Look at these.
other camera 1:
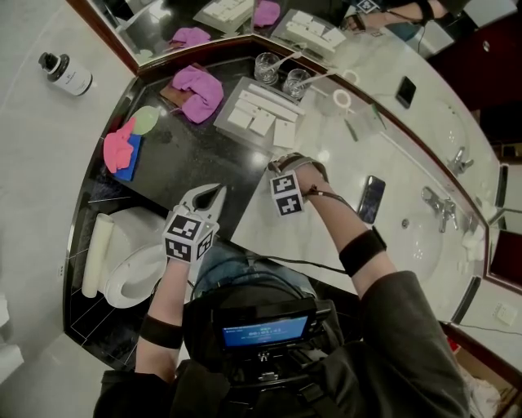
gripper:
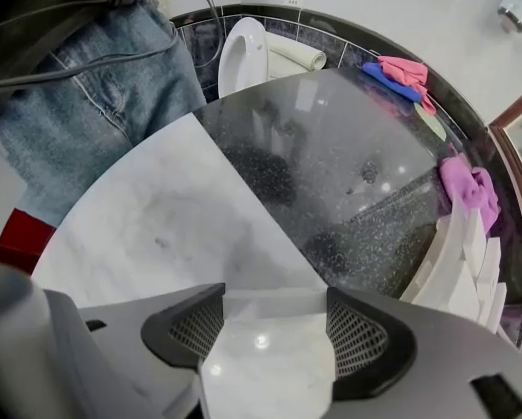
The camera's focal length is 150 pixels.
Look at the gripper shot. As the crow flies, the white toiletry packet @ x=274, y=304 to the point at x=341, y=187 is 124 mm.
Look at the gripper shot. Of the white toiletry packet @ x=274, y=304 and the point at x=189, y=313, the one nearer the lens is the point at x=189, y=313.
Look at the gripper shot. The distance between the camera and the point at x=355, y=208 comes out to 134 mm.
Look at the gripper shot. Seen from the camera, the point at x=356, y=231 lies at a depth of 127 mm.
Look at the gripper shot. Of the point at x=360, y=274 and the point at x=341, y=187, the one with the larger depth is the point at x=341, y=187.
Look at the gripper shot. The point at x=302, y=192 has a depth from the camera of 141 mm.
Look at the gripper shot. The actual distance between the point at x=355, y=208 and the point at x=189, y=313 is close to 156 mm.
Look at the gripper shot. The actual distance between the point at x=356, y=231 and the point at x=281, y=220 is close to 74 mm.
